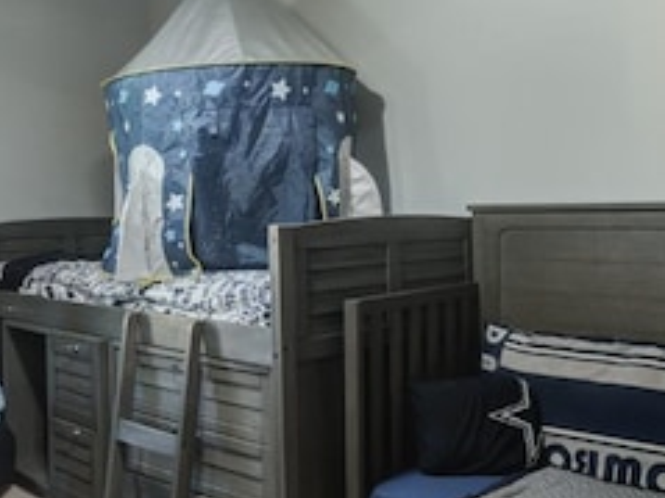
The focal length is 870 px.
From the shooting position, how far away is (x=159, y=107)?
331 cm

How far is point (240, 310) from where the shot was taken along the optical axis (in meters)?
2.82

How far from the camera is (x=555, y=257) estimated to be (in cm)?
317

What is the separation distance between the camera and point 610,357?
285 cm

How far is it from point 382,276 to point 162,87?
44.6 inches

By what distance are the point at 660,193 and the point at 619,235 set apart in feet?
0.59

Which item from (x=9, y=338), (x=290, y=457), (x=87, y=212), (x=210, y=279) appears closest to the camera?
(x=290, y=457)

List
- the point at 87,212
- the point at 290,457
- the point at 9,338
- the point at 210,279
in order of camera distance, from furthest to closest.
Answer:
the point at 87,212 > the point at 9,338 > the point at 210,279 > the point at 290,457

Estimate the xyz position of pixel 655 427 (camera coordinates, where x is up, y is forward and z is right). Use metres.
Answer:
(-0.49, 2.70, 0.89)

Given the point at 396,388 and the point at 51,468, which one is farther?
the point at 51,468

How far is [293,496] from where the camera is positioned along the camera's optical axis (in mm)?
2663

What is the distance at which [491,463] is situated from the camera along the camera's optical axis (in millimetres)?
2770

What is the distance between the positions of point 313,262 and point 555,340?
0.85m

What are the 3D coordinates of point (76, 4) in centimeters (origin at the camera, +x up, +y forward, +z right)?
(130, 440, -136)

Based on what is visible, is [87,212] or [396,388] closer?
[396,388]

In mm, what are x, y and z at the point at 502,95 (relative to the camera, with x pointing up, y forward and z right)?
(571, 3323, 603)

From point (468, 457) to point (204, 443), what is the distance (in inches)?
32.6

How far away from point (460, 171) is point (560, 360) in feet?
2.84

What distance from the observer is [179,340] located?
2.92 metres

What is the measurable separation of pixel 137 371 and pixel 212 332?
418 mm

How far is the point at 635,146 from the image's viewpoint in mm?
3028

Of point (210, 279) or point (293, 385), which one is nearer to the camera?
point (293, 385)

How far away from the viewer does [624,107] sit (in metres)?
3.04
